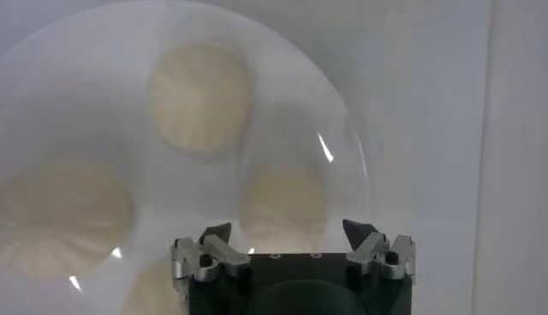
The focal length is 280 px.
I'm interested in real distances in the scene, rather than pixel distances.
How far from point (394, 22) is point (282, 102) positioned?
163mm

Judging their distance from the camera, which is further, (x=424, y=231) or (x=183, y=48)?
(x=424, y=231)

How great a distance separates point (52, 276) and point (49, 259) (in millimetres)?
14

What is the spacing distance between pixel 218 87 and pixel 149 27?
2.58 inches

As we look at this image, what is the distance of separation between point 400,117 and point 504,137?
151mm

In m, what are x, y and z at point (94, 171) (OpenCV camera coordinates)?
(-0.137, 0.007, 0.211)

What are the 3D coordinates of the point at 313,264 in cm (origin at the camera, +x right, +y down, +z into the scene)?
(2.1, 5.6, 15.4)

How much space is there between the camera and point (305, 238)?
26.7 centimetres

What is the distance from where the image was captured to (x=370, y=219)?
0.913 ft

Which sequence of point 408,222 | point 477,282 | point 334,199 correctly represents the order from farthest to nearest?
point 477,282
point 408,222
point 334,199

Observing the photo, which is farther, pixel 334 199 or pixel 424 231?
pixel 424 231

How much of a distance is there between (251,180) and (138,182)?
0.092 meters

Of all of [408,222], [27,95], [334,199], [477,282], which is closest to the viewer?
[27,95]

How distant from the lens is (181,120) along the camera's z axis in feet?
0.754

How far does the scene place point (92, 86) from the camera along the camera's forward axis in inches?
8.04

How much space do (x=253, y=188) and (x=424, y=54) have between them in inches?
9.59

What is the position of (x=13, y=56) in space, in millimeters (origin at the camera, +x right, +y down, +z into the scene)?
(-166, -67, 176)

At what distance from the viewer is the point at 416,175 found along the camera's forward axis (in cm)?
31.5

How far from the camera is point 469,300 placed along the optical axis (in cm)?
35.2

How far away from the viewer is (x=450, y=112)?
0.328 metres

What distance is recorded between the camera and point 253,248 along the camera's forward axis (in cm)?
26.3

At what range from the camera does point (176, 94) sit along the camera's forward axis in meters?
0.227

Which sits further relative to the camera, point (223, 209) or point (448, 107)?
point (448, 107)
